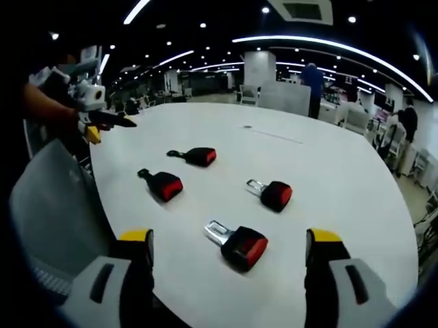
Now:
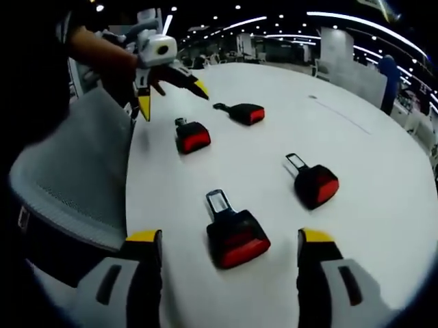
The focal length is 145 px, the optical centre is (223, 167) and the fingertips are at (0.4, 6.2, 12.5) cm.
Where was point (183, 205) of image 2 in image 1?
[187, 241]
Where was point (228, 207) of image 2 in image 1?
[227, 229]
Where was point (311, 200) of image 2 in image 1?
[277, 206]
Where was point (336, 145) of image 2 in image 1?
[279, 162]
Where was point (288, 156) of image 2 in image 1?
[248, 183]
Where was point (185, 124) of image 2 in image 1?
[154, 175]
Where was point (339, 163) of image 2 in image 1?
[288, 175]
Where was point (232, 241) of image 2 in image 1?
[244, 248]
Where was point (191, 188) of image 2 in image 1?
[186, 227]
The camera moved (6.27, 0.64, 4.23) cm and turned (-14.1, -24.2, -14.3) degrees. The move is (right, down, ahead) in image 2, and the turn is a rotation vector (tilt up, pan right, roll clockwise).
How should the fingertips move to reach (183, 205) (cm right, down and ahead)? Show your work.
In image 1: (187, 241)
Lens distortion: too large to triangulate
Estimated depth ≈ 16.9 cm
Right of the camera ≈ -5.0 cm
Down from the camera ≈ 4.6 cm
From the fingertips = (right, down, depth) - fingertips = (-5.0, 4.6, 16.9) - (0.4, 6.2, 12.5) = (-5.4, -1.6, 4.4) cm
Between the fingers? no
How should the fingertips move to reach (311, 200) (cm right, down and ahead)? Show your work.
In image 1: (277, 206)
Lens distortion: too large to triangulate
Estimated depth ≈ 13.8 cm
Right of the camera ≈ 9.8 cm
Down from the camera ≈ 3.7 cm
From the fingertips = (right, down, depth) - fingertips = (9.8, 3.7, 13.8) - (0.4, 6.2, 12.5) = (9.4, -2.5, 1.3) cm
Between the fingers? no
